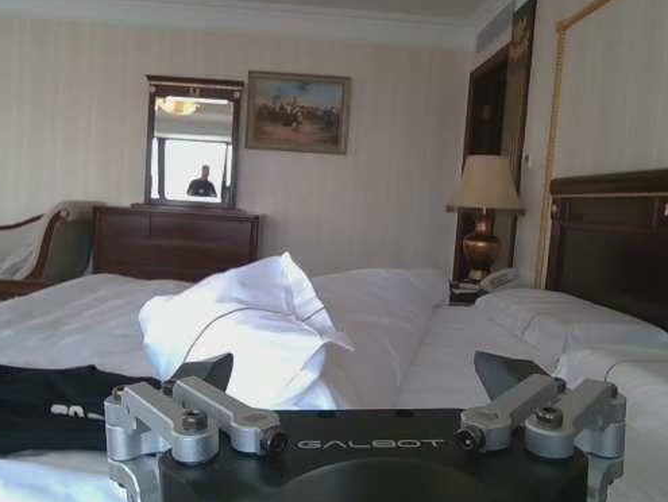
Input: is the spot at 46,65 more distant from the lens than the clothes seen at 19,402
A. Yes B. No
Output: A
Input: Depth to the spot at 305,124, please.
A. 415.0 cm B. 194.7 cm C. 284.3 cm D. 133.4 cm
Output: A
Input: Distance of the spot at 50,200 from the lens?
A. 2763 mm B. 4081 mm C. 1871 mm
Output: B
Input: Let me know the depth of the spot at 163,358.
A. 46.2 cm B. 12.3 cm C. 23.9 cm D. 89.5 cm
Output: D
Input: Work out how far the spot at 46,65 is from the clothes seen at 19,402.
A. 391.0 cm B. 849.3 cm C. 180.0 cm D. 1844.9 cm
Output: A
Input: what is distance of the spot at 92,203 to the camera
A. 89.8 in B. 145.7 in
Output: B
